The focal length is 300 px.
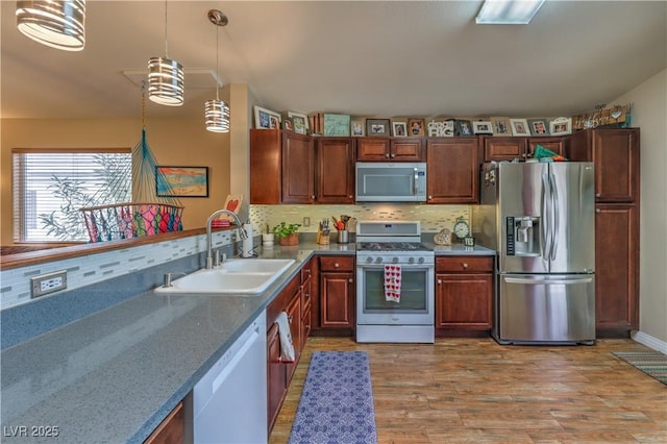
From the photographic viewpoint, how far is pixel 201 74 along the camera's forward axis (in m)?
2.62

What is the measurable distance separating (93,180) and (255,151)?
2.42 metres

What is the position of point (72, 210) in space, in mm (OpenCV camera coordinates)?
(-3284, -151, 3781)

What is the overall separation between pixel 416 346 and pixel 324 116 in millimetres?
2618

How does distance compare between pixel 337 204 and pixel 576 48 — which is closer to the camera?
pixel 576 48

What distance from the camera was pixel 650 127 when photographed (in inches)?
110

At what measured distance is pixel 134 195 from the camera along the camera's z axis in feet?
11.9

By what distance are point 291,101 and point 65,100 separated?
8.01ft

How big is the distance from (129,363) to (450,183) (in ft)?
10.6

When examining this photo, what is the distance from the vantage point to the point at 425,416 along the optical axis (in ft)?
6.16

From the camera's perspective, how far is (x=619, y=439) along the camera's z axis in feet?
5.56

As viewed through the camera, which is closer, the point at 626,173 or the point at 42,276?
the point at 42,276

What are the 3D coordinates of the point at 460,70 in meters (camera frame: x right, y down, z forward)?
(1.09, -1.30, 2.58)

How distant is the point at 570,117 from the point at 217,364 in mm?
4354

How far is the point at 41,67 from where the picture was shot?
258 cm

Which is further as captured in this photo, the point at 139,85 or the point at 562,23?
the point at 139,85

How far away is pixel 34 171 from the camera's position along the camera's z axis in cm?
382

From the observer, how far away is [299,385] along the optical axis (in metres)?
2.21

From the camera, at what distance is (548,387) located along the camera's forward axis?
7.17ft

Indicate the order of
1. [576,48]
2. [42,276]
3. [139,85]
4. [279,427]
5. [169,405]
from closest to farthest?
1. [169,405]
2. [42,276]
3. [279,427]
4. [576,48]
5. [139,85]

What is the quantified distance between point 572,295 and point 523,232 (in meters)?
0.75

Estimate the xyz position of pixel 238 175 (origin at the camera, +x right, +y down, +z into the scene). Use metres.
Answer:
(-0.94, -0.46, 2.97)

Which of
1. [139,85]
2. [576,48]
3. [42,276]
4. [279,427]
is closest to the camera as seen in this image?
[42,276]
